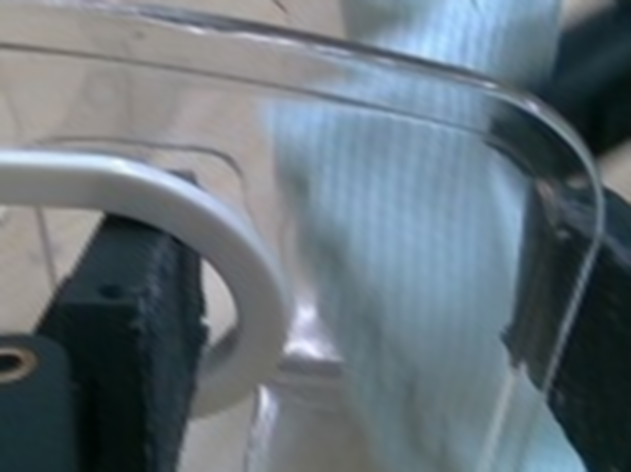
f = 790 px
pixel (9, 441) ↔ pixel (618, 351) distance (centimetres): 5.6
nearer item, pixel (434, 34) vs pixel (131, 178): pixel (131, 178)
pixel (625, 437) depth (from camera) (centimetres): 7.8
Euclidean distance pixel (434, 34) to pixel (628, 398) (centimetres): 9.9
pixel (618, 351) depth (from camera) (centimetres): 7.8
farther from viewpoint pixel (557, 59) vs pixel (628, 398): pixel (557, 59)
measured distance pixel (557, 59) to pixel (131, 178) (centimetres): 10.6
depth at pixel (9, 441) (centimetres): 5.9
